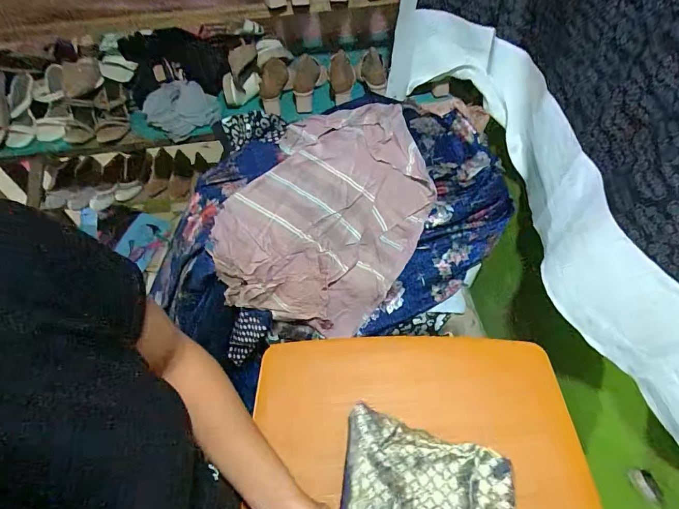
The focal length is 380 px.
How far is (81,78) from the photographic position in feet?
3.897

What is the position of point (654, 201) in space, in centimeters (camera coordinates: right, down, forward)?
(44.7, -7.5, 54.3)

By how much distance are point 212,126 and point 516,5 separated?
861 millimetres

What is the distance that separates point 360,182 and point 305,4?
561 millimetres

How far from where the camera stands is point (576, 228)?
741mm

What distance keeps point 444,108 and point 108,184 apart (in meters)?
1.302

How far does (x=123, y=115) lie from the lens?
1.142 meters

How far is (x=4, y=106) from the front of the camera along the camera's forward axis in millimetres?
1150

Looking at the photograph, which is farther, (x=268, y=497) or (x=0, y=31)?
(x=0, y=31)

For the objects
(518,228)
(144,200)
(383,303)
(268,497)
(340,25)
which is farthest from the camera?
(144,200)

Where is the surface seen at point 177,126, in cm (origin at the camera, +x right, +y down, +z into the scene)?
(-47.4, -37.4, 112.2)

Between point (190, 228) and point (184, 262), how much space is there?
0.078 m

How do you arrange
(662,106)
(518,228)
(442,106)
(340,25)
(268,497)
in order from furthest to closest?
1. (340,25)
2. (518,228)
3. (442,106)
4. (662,106)
5. (268,497)

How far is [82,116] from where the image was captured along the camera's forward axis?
1.122 meters

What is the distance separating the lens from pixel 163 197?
1.716m

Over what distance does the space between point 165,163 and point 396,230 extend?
1.251 metres

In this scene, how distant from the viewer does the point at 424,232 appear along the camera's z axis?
2.671 ft

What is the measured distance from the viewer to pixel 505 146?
1015 mm

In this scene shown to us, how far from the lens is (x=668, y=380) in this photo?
0.627m

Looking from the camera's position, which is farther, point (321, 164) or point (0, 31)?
point (0, 31)

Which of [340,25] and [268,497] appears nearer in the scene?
[268,497]

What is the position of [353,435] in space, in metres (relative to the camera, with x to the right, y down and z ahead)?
(0.019, 0.247, 0.524)

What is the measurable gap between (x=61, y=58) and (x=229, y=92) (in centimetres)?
56.3
